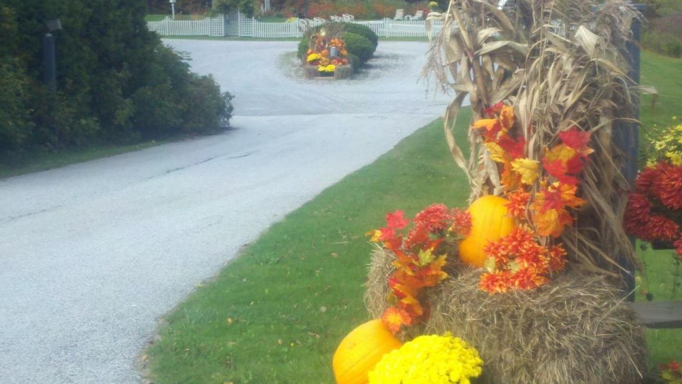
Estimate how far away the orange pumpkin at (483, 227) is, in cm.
394.3
